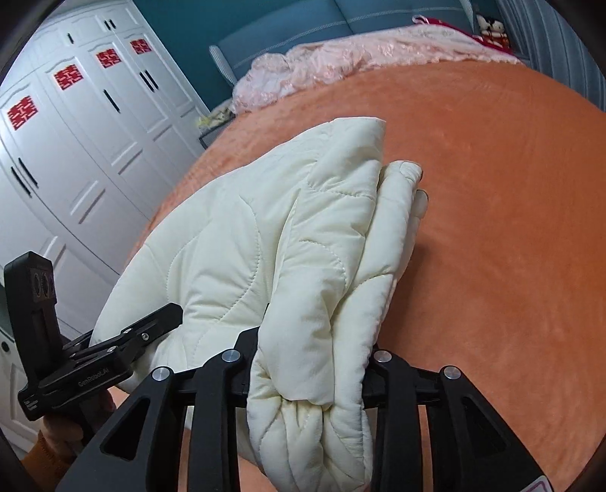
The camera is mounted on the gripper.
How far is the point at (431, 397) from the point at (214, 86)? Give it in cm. 221.6cm.
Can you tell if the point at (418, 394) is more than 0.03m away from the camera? Yes.
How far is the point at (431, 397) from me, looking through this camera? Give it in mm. 62mm.
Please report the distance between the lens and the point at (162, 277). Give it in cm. 18.0cm.
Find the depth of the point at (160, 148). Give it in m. 1.277m.
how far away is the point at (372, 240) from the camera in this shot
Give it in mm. 98mm.
